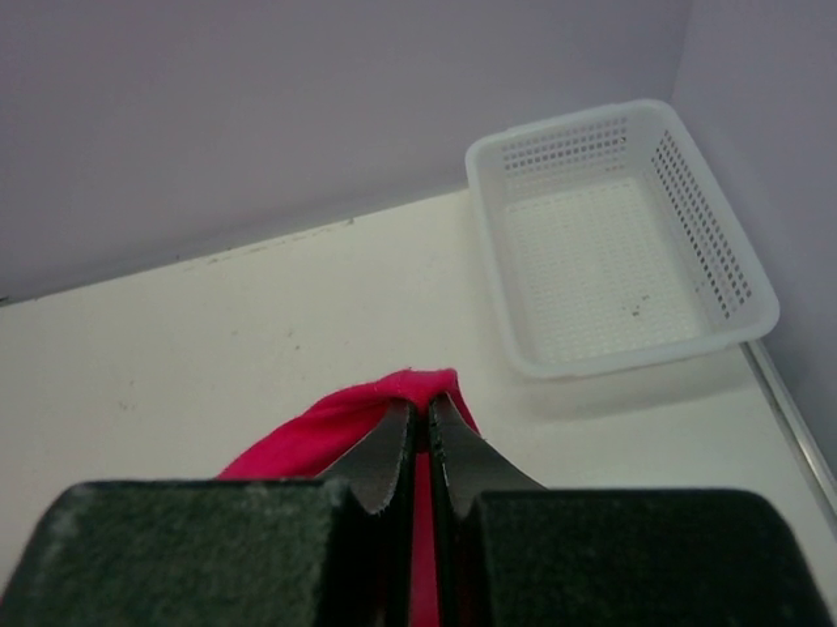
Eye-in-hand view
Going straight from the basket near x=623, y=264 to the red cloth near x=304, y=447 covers 594 millimeters.
